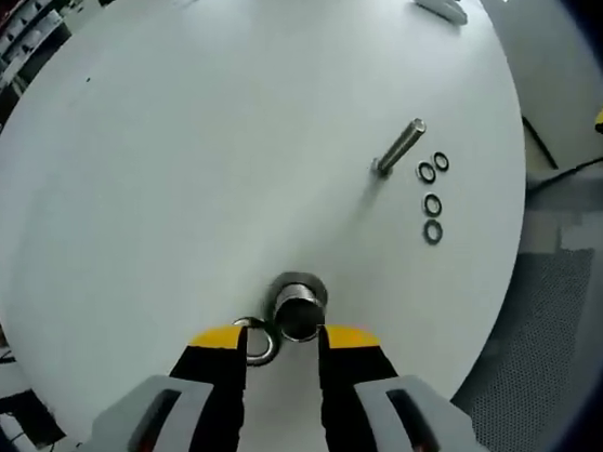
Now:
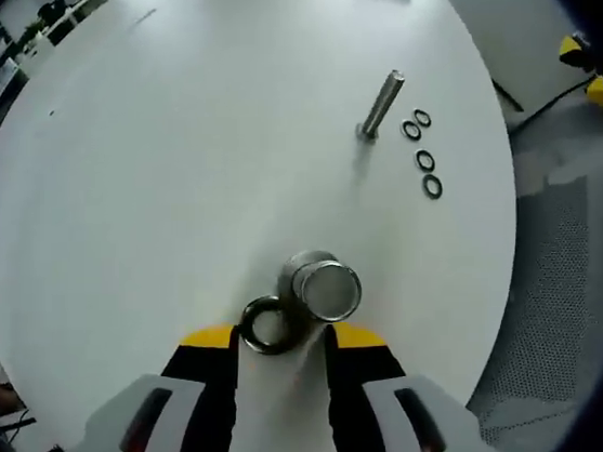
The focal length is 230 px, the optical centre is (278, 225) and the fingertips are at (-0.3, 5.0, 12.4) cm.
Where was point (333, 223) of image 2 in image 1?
[329, 249]
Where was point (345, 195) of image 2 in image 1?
[346, 225]
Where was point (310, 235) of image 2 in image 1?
[304, 257]
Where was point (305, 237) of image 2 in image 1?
[300, 258]
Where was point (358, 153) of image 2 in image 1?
[369, 187]
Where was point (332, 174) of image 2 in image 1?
[338, 204]
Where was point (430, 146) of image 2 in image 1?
[441, 191]
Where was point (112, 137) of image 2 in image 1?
[141, 121]
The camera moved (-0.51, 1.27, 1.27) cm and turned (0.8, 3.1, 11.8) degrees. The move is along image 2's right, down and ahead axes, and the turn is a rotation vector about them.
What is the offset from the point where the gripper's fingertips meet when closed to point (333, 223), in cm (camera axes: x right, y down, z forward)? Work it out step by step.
In image 1: (329, 249)
Lens distortion: small
With the camera's turn undone = (329, 249) rotated by (-0.8, -3.1, -11.8) degrees = (320, 242)
Disparity in y = 242 - 223 = 19 px
Pixels from centre = 242 - 225 = 17 px
Depth = (focal length * move down - pixels from centre * move ahead) / disparity = (230 * 1.27 - 17 * 1.27) / 19 = (292.1 - 21.59) / 19 = 270.51 / 19 = 14.2 cm
Right of the camera = (x - centre x) * depth / focal length = (333 - 278) * 14.2 / 230 = 3.4 cm
Down from the camera = (y - centre y) * depth / focal length = (223 - 225) * 14.2 / 230 = -0.1 cm
Offset = (right, down, depth) - fingertips = (3.4, -0.1, 14.2) - (-0.3, 5.0, 12.4) = (3.7, -5.1, 1.8) cm
If I closed now, would that point be between the fingertips? no
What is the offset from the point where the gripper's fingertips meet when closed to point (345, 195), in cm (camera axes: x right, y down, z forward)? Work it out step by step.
In image 1: (346, 225)
Lens distortion: small
With the camera's turn undone = (346, 225) rotated by (-0.8, -3.1, -11.8) degrees = (332, 216)
Disparity in y = 216 - 195 = 21 px
Pixels from centre = 216 - 225 = -9 px
Depth = (focal length * move down - pixels from centre * move ahead) / disparity = (230 * 1.27 - (-9) * 1.27) / 21 = (292.1 - (-11.43)) / 21 = 303.53 / 21 = 14.5 cm
Right of the camera: about 4.4 cm
Down from the camera: about -1.9 cm
Offset = (right, down, depth) - fingertips = (4.4, -1.9, 14.5) - (-0.3, 5.0, 12.4) = (4.7, -6.9, 2.1) cm
If I closed now, would that point be between the fingertips? no
